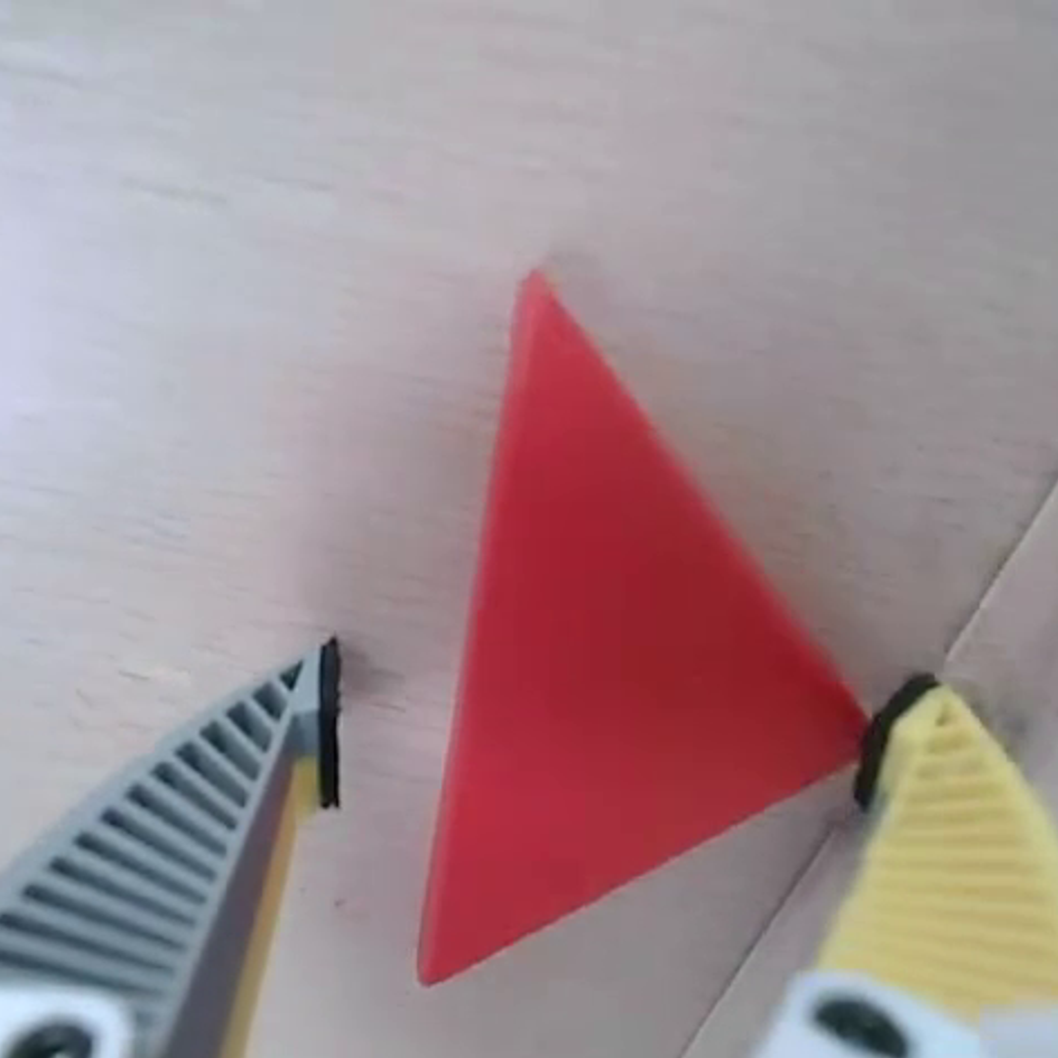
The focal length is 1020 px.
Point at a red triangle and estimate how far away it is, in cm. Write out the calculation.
Pixel: (646, 695)
Edges: (472, 626), (842, 683)
Apparent size = √((842 − 472)² + (683 − 626)²) = 374 px
Real size ≈ 4.5 cm
Depth = focal length × real size ÷ apparent size = 1020 × 4.5 ÷ 374 = 12.3 cm
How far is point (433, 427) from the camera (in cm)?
11.2
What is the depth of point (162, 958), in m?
0.081
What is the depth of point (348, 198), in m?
0.102
